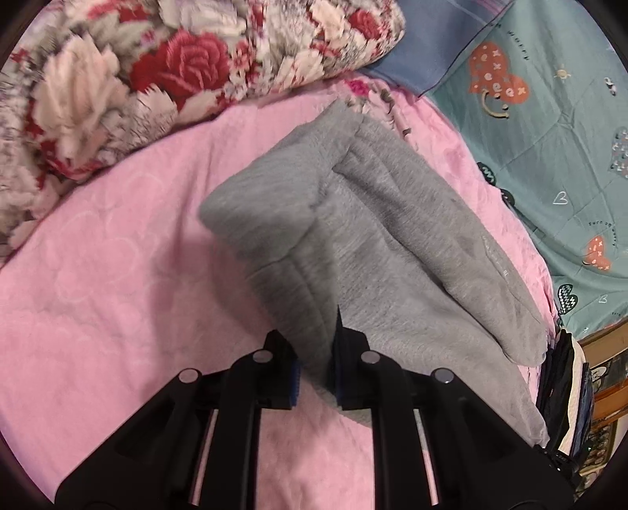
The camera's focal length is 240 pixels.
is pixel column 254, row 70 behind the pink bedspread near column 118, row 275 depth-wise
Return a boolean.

true

